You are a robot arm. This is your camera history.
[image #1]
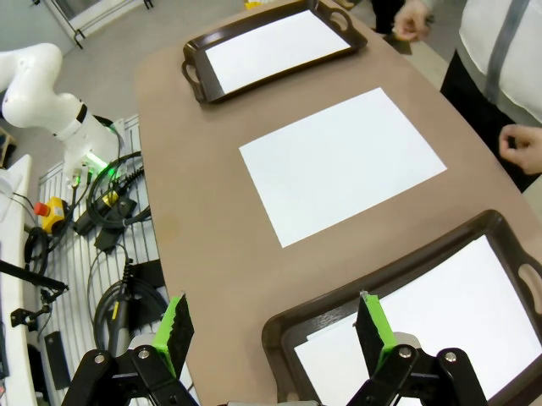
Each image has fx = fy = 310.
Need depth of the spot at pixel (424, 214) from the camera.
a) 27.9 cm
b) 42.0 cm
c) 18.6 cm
b)
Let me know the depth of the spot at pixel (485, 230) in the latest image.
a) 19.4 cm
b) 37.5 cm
b)
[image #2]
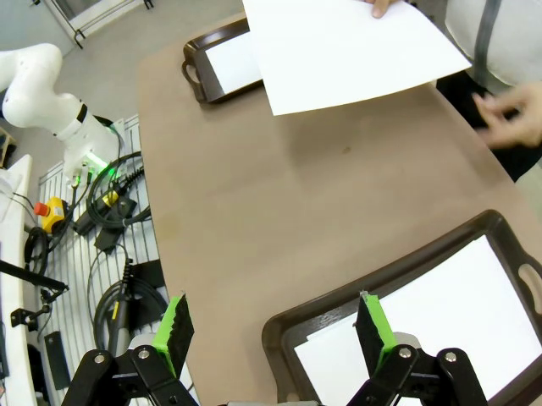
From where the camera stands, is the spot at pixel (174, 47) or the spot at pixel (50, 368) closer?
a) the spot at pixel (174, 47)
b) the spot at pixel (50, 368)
b)
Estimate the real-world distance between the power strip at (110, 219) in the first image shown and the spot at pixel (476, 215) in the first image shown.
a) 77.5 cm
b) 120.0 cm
a)
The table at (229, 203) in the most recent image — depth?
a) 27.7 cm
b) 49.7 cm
b)
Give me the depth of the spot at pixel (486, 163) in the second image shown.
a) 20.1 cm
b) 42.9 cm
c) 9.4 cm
b)
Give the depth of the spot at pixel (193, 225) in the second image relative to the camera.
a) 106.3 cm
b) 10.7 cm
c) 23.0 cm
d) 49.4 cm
d)
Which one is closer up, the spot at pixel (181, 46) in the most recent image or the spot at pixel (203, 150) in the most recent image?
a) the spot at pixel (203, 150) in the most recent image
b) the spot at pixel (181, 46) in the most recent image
a)
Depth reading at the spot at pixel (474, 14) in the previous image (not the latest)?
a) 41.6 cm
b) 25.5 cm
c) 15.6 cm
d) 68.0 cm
a)
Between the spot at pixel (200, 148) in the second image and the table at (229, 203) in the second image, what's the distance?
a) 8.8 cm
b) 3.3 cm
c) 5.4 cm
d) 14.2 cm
d)
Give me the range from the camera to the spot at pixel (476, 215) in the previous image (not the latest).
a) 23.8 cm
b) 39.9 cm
b)
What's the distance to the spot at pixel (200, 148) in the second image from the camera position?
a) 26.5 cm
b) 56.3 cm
b)
